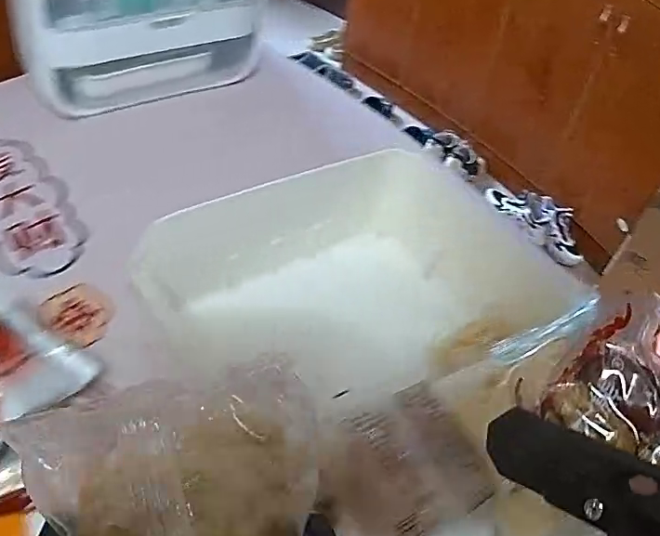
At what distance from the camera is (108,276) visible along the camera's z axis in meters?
0.395

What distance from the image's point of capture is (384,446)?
0.292 m

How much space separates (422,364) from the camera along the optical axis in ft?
1.296

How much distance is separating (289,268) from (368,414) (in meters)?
0.151

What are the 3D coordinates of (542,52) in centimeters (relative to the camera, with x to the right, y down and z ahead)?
(68.7, -68.1, 161.1)

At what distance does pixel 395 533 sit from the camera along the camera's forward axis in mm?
270

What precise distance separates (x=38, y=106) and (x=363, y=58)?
1823 millimetres

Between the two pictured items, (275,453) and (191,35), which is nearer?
(275,453)

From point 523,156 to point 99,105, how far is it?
1568 millimetres

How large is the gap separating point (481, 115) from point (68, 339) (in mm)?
1795

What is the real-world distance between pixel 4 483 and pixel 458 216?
0.347m

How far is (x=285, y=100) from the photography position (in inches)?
24.26

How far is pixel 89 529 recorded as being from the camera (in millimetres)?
94

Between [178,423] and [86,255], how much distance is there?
336 millimetres

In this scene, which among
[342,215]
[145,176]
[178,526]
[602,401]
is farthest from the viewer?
[145,176]

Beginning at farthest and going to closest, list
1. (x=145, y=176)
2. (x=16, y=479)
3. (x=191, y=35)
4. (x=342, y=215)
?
(x=191, y=35) → (x=145, y=176) → (x=342, y=215) → (x=16, y=479)

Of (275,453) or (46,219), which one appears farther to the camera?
(46,219)

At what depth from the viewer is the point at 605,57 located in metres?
1.460

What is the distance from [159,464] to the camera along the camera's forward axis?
4.03 inches

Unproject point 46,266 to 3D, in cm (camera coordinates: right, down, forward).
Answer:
(-20.9, -0.7, 39.0)

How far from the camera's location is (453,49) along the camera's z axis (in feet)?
6.113

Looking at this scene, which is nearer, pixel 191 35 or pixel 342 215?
pixel 342 215

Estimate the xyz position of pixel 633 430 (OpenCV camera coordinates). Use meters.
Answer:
(0.086, 0.038, 0.137)
